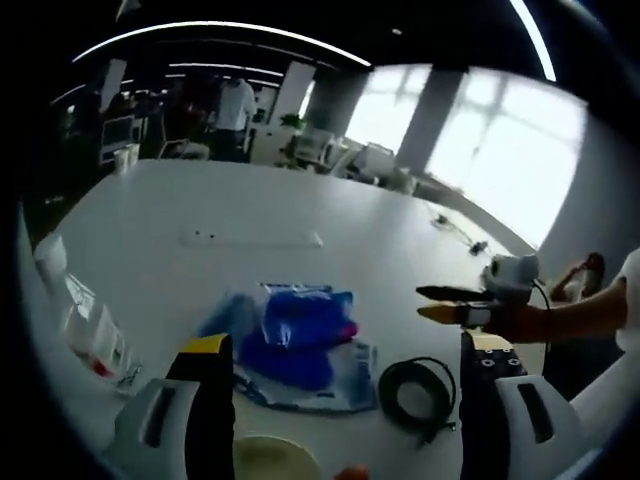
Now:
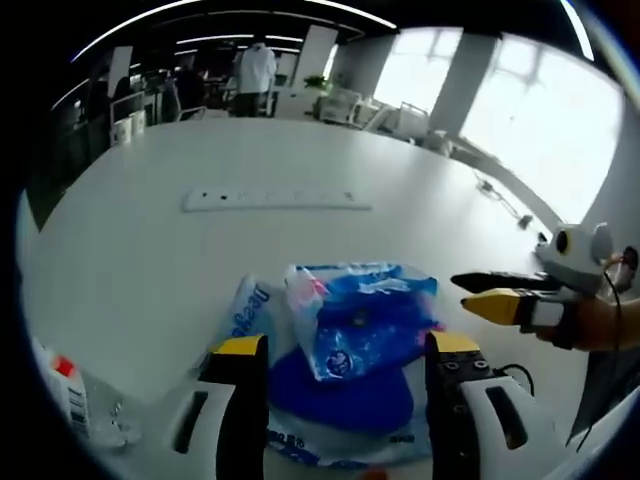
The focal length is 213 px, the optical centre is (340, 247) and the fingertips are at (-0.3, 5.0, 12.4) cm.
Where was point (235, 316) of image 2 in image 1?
[216, 315]
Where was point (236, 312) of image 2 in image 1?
[218, 312]
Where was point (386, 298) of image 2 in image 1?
[313, 302]
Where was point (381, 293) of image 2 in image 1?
[309, 299]
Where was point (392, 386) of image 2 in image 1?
[318, 359]
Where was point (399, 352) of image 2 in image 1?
[323, 337]
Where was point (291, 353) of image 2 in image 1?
[254, 333]
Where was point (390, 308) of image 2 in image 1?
[318, 309]
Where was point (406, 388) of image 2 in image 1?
[327, 362]
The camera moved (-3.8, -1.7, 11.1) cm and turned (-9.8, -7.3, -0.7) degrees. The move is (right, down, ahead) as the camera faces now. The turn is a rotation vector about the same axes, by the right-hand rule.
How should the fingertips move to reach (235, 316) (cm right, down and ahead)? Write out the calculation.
In image 1: (216, 315)
Lens distortion: too large to triangulate
Depth by eye ≈ 13.3 cm
Right of the camera ≈ -7.5 cm
Down from the camera ≈ 4.9 cm
Offset = (right, down, depth) - fingertips = (-7.5, 4.9, 13.3) - (-0.3, 5.0, 12.4) = (-7.2, -0.1, 0.9) cm
Between the fingers? no
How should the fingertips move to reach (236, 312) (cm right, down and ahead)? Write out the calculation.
In image 1: (218, 312)
Lens distortion: too large to triangulate
Depth by eye ≈ 13.5 cm
Right of the camera ≈ -7.5 cm
Down from the camera ≈ 4.7 cm
Offset = (right, down, depth) - fingertips = (-7.5, 4.7, 13.5) - (-0.3, 5.0, 12.4) = (-7.2, -0.3, 1.1) cm
Between the fingers? no
